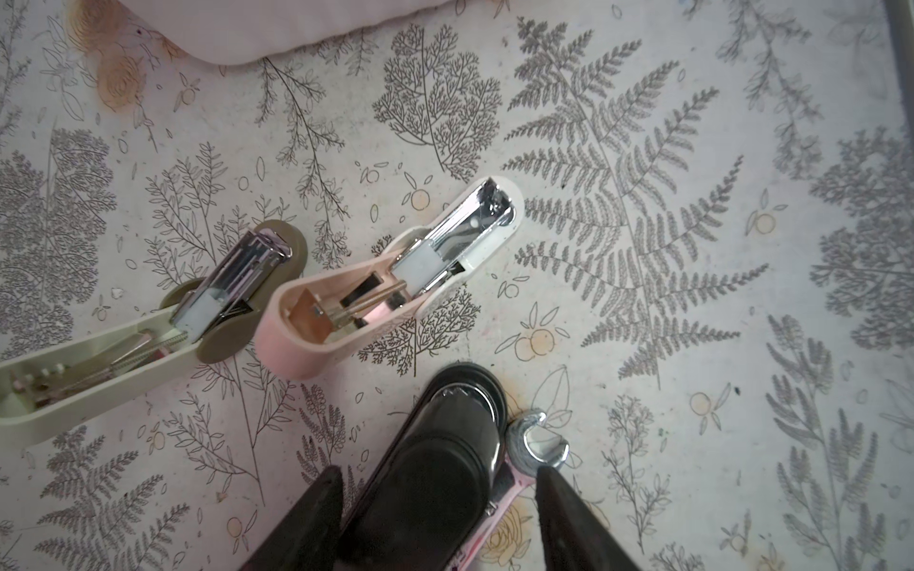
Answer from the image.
<question>If you number the objects in this photo along a horizontal line so that the beige stapler at (148, 340) gets a larger number than the black stapler at (430, 459), do you start counting from the left or right?
Options: right | left</question>
<answer>right</answer>
<question>Would pushing the beige stapler at (148, 340) to the right, as seen from the camera, move it toward the pink stapler at (391, 291)?
Options: no | yes</question>
<answer>yes</answer>
<question>When rendering a z-buffer whose values increase with distance from the camera, which has the larger value, the beige stapler at (148, 340) or the black stapler at (430, 459)?
Options: the beige stapler | the black stapler</question>
<answer>the beige stapler</answer>
